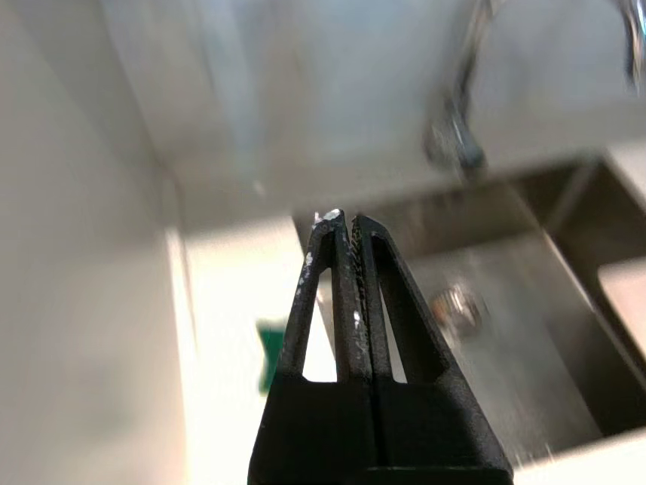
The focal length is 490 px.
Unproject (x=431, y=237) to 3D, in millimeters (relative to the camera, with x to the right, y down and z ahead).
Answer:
(182, -7, 835)

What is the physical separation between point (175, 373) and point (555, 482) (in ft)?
1.364

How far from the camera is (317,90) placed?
68.0cm

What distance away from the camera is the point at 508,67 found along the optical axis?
72.2cm

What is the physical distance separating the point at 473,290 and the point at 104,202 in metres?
0.652

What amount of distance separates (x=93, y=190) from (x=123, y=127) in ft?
0.514

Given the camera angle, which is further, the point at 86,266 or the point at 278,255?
the point at 278,255

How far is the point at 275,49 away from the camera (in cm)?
62.2

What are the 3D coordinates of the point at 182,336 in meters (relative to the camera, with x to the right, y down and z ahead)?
(-0.160, 0.107, 0.553)

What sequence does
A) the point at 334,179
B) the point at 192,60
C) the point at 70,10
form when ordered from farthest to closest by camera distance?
the point at 334,179 → the point at 192,60 → the point at 70,10

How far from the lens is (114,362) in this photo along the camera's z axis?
1.241ft

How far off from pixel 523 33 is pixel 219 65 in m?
0.413

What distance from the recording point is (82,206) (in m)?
0.390

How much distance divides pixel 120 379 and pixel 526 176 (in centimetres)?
65.6

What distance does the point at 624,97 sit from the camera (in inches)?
32.46

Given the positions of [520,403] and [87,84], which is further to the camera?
[520,403]

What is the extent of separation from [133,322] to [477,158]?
1.726 ft

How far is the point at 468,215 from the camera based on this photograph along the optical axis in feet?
2.673

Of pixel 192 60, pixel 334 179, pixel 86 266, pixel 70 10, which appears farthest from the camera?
pixel 334 179

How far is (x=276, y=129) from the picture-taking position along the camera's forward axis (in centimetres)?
71.5

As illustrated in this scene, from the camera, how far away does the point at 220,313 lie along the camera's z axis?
62.3 cm

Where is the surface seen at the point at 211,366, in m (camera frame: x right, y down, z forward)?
(-0.133, 0.149, 0.581)

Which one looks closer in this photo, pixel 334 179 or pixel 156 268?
pixel 156 268
